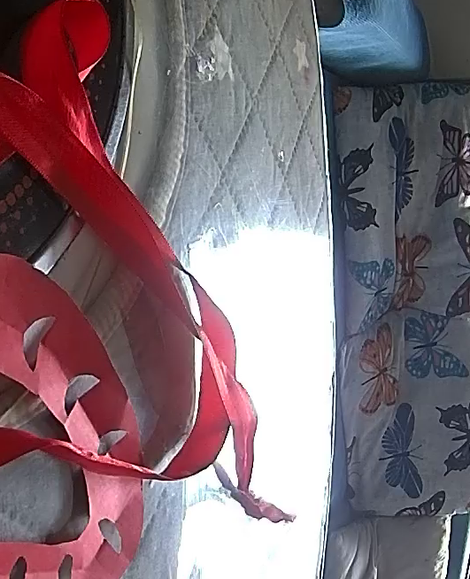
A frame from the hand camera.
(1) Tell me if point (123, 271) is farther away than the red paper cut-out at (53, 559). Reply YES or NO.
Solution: YES
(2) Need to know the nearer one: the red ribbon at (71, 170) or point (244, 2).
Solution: the red ribbon at (71, 170)
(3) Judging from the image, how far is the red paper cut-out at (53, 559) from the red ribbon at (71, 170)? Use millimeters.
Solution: 134 mm
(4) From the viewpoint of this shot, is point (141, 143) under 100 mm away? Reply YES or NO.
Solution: NO
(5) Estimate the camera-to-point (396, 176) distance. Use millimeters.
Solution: 1107 mm
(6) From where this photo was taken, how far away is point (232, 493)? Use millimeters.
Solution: 309 mm
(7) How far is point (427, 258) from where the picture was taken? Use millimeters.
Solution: 1116 mm
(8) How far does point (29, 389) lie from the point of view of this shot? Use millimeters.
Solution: 166 mm
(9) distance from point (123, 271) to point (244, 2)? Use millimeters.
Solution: 202 mm
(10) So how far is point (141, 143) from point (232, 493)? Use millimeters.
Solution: 197 mm
